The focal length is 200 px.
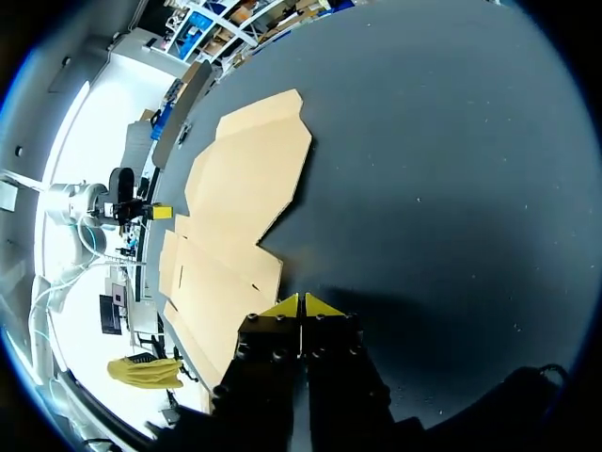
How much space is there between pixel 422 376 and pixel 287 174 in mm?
184

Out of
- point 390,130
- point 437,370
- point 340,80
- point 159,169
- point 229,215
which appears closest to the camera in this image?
point 437,370

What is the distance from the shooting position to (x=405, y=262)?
0.101m

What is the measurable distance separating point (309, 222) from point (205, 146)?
32.3 centimetres

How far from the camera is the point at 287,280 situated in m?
0.150

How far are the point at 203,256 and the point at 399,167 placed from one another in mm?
248

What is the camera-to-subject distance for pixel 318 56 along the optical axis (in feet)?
0.631

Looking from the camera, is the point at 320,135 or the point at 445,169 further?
the point at 320,135

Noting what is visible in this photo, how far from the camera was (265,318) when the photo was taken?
8.1 centimetres

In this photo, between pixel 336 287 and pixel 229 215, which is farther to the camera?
pixel 229 215

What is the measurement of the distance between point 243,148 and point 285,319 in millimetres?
220

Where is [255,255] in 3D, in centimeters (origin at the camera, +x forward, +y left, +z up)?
(17.6, 4.4, -2.6)

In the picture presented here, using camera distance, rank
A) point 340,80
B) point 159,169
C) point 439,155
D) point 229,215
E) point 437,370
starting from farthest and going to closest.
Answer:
point 159,169 → point 229,215 → point 340,80 → point 439,155 → point 437,370

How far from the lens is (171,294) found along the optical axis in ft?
1.028

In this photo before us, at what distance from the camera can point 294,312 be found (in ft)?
0.287

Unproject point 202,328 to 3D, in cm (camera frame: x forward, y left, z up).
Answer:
(22.0, 13.8, -13.9)

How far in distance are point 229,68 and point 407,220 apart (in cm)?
322.0

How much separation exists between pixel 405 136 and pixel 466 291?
4.15 inches

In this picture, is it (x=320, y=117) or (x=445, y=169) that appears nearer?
(x=445, y=169)

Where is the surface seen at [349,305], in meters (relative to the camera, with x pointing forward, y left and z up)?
(0.116, -0.029, -0.050)

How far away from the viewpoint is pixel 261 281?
16.3 centimetres

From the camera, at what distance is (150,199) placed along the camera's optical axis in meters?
1.057

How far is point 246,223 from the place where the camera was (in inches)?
7.58
